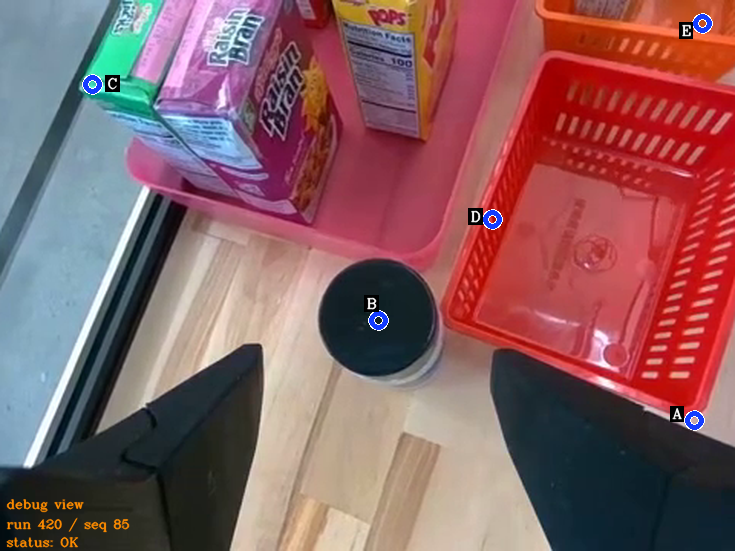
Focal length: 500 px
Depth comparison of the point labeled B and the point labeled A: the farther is the point labeled A.
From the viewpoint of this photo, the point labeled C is 22 cm away.
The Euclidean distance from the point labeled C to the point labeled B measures 17 cm.
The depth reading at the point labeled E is 31 cm.
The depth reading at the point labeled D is 26 cm.
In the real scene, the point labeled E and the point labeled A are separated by 23 cm, point to point.
